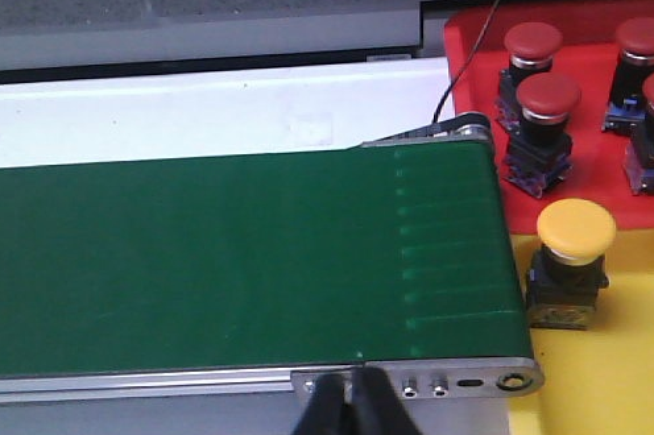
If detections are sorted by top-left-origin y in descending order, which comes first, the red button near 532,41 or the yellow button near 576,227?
The yellow button
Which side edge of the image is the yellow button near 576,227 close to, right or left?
Right
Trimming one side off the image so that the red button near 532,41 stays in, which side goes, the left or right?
Left
